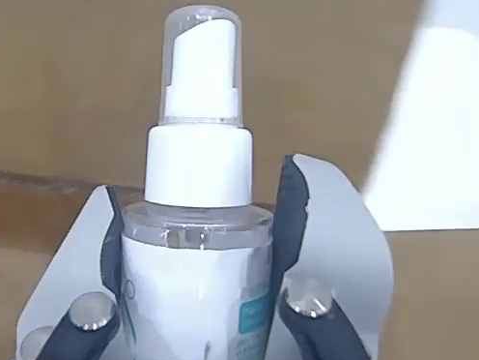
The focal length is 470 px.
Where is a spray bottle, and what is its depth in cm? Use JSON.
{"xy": [195, 302], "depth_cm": 10.7}
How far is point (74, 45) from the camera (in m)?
0.184
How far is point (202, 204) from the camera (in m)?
0.114
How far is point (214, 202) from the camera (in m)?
0.114
